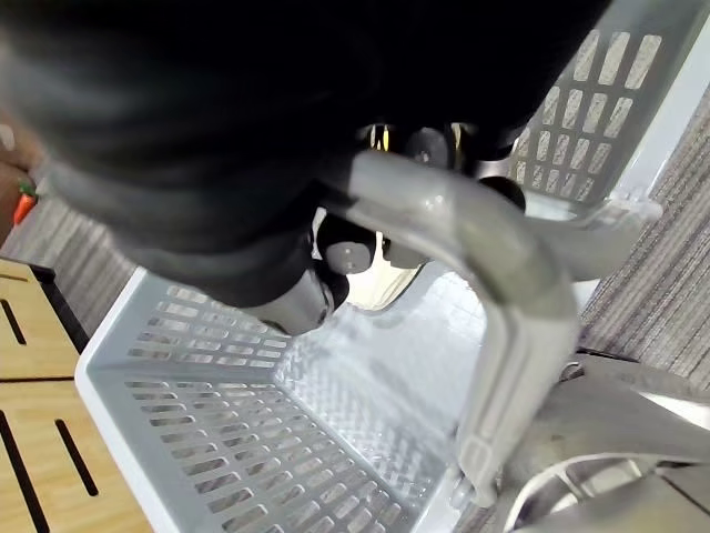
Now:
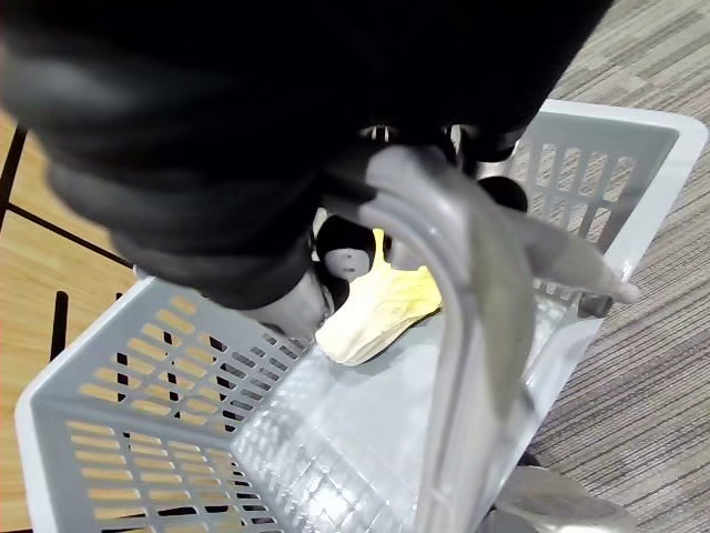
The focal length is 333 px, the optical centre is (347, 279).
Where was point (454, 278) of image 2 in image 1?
moved
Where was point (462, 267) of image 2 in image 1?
moved
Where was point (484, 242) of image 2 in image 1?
moved
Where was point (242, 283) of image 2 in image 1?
on the gripper
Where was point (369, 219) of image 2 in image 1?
on the gripper
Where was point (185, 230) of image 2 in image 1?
on the gripper
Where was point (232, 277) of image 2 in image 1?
on the gripper
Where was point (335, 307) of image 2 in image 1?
on the gripper
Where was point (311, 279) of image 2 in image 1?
on the gripper
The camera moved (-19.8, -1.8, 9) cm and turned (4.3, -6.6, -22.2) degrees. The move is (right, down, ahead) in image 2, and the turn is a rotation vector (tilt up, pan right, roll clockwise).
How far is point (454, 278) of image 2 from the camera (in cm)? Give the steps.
Same point in image 1: it moved, so can't triangulate
Estimated depth ≈ 6.8 cm
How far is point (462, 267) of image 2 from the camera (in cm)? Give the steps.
Same point in image 1: it moved, so can't triangulate
Estimated depth ≈ 6.7 cm
